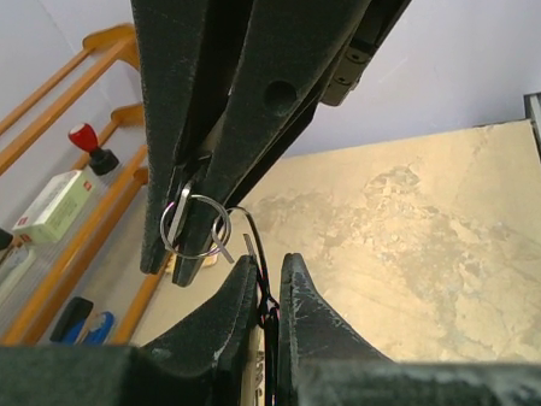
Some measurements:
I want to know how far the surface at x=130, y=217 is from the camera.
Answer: The surface at x=130, y=217 sits about 89.6 cm away.
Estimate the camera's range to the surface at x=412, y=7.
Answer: I'd say 64.7 cm.
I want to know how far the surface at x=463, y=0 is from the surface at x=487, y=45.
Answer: 7.8 cm
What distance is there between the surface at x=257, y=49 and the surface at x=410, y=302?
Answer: Roughly 48.3 cm in a straight line.
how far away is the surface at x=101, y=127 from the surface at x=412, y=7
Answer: 59.1 cm or so.
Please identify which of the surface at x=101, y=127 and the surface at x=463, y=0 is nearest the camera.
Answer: That's the surface at x=463, y=0.
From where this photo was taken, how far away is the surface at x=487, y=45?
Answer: It's 65.6 cm away.
